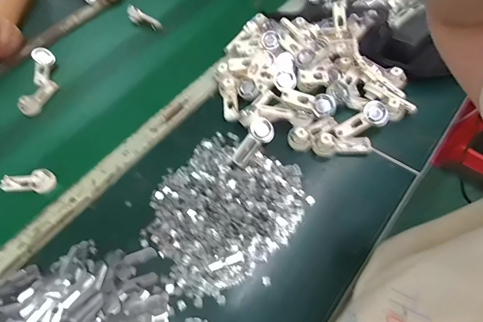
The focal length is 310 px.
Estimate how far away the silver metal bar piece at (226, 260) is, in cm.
46.8
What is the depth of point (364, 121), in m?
0.551
